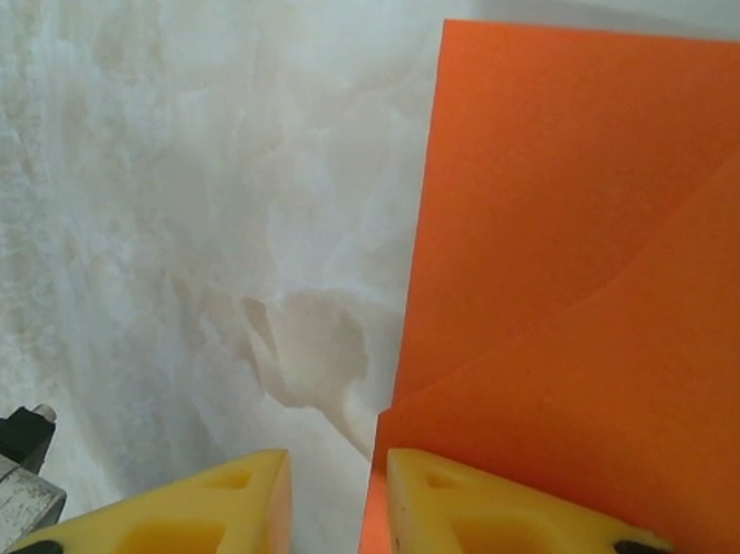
To point straight at the paper near (616, 257), the robot's hand shifts in its camera picture up.
Relative to the jaws, the side-to-side position of the paper near (616, 257) is 0.029 m right.
